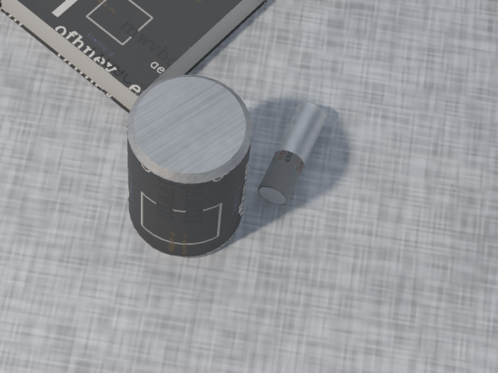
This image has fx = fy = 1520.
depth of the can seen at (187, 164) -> 34.7 inches
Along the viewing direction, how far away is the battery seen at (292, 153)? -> 39.0 inches
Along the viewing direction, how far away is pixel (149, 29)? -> 39.9 inches
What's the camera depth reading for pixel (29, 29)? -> 41.2 inches
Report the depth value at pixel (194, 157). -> 34.8 inches
